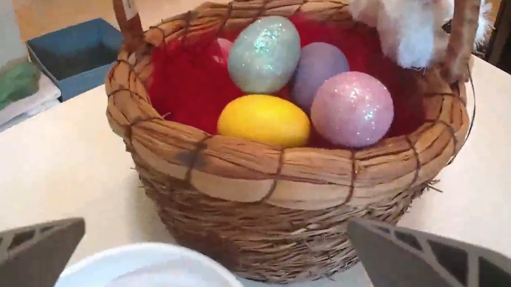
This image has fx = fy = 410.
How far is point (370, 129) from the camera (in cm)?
20.4
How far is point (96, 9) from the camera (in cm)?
262.2
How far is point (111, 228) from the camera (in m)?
0.320
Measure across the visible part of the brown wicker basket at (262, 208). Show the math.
Actual span ≈ 22.5 cm
Edges: (116, 18), (475, 28)
Apparent span = √((475 - 116)² + (28 - 18)²) = 359 px
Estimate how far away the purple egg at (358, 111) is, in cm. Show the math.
Actual span ≈ 4.1 cm
Edges: (314, 99), (392, 120)
Apparent span = √((392 - 314)² + (120 - 99)²) = 81 px
Distance = focal length × actual span / apparent span = 410 × 4.1 / 81 = 20.8 cm
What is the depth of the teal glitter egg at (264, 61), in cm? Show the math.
Actual span ≈ 4.6 cm
Edges: (264, 17), (264, 93)
Apparent span = 93 - 17 = 76 px
Distance = focal length × actual span / apparent span = 410 × 4.6 / 76 = 24.8 cm
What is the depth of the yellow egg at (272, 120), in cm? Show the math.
Actual span ≈ 5.0 cm
Edges: (223, 110), (309, 129)
Apparent span = √((309 - 223)² + (129 - 110)²) = 88 px
Distance = focal length × actual span / apparent span = 410 × 5.0 / 88 = 23.3 cm
